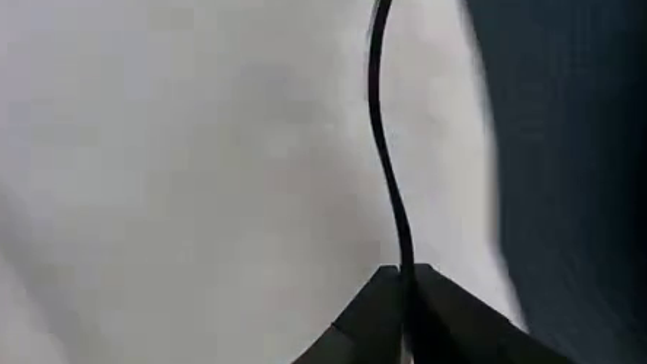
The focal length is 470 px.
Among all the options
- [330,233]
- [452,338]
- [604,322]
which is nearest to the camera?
[452,338]

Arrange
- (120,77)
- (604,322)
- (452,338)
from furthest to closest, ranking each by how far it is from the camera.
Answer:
1. (604,322)
2. (120,77)
3. (452,338)

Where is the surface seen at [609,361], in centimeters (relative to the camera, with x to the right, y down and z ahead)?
(10.4, 6.6, 16.0)

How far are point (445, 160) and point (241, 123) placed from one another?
5.9cm

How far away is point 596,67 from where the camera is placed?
145mm

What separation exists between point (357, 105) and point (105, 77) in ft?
0.192

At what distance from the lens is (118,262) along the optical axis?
0.113m

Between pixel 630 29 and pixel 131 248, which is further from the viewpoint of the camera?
pixel 630 29

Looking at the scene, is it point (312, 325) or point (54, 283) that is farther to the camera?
point (312, 325)

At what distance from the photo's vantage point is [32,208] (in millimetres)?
104

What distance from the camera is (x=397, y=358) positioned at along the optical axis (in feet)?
0.206

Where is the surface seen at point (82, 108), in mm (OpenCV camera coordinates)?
(-51, -15, 104)

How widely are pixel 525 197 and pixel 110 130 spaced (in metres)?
0.118

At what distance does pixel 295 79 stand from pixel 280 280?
0.052 m

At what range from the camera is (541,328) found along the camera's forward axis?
15.3 cm

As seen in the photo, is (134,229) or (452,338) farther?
(134,229)

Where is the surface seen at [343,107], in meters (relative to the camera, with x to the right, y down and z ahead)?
(0.005, -0.019, 0.123)

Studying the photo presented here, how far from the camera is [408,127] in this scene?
5.14 inches

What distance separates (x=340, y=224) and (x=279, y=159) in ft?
0.081

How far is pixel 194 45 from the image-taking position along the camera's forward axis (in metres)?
0.111

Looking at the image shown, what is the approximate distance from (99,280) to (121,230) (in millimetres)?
13

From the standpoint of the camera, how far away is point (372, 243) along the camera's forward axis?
0.132 m

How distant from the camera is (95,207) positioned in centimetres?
10.9
